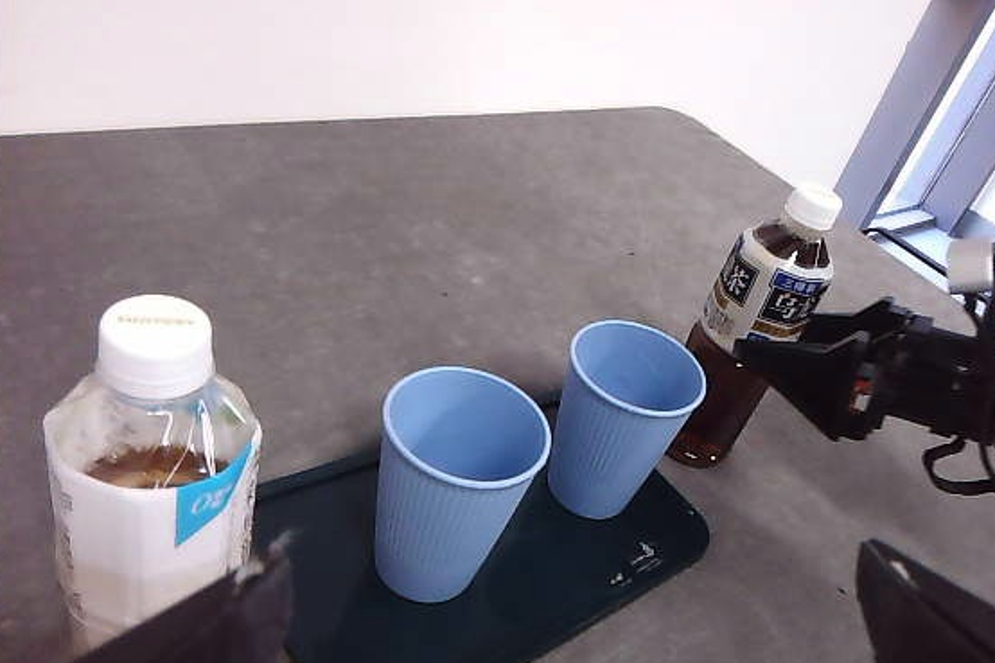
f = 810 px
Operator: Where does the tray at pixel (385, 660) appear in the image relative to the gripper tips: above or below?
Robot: below
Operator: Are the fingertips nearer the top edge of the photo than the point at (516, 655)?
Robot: yes
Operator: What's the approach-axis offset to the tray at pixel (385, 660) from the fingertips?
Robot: approximately 228 millimeters
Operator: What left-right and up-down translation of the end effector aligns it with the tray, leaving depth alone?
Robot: left by 96 millimeters; down by 207 millimeters
